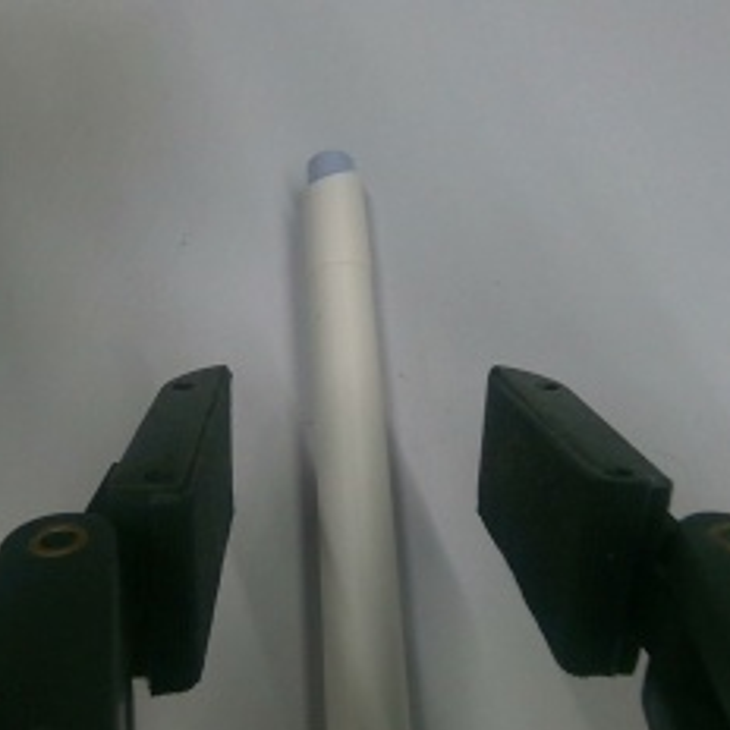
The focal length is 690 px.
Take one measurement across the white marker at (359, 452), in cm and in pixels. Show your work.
Physical size ≈ 1.2 cm
Edges: (315, 456), (384, 451)
Apparent size = √((384 - 315)² + (456 - 451)²) = 69 px
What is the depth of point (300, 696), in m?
0.114
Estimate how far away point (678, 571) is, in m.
0.063
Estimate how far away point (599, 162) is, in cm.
15.9
